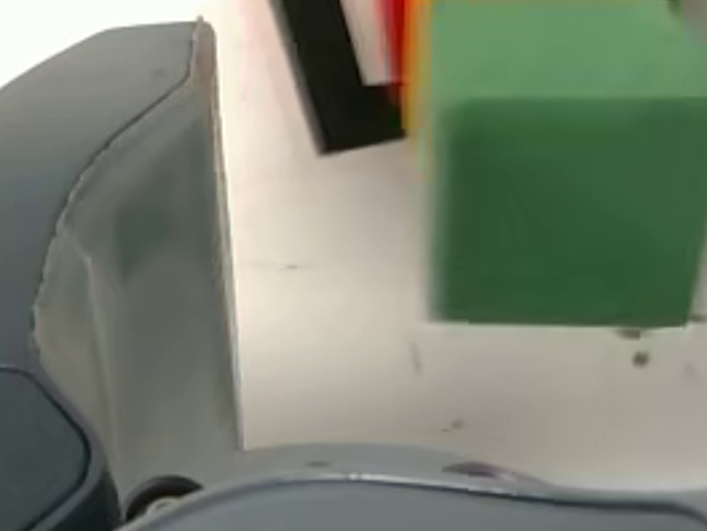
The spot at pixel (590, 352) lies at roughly 33.3 centimetres from the camera.
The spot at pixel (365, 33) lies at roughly 26.9 centimetres from the camera.
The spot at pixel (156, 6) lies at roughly 26.3 centimetres from the camera.
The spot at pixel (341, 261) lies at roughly 31.2 centimetres from the camera.
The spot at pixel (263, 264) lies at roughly 31.2 centimetres from the camera.
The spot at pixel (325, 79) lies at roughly 27.6 centimetres from the camera.
